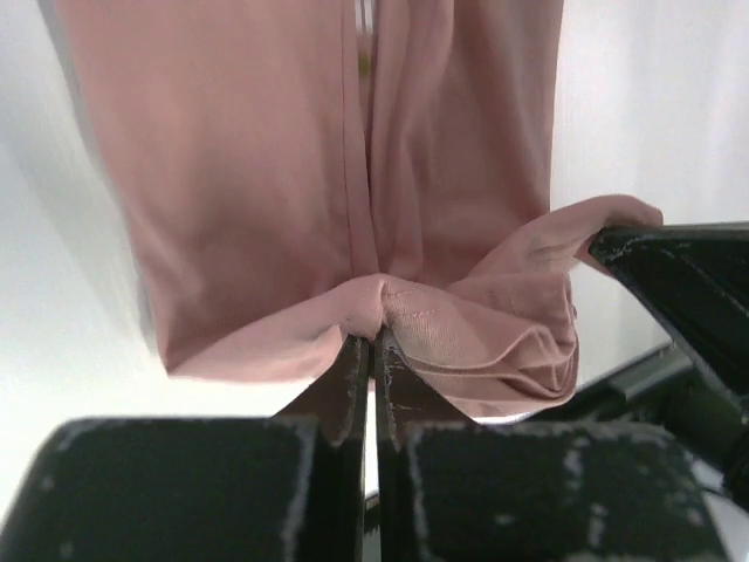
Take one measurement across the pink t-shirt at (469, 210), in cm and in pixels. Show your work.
True size ≈ 21.4 cm
Endpoints: (124, 210), (659, 210)
Size in the image = 659 - 124 = 535 px
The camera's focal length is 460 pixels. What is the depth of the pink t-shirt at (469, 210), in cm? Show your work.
Depth = focal length · true size / size in the image = 460 · 21.4 / 535 = 18.4 cm
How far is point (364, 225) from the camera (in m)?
0.219
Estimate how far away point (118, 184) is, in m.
0.175
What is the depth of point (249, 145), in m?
0.187
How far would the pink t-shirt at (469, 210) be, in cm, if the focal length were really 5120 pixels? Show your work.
Depth = focal length · true size / size in the image = 5120 · 21.4 / 535 = 204.8 cm
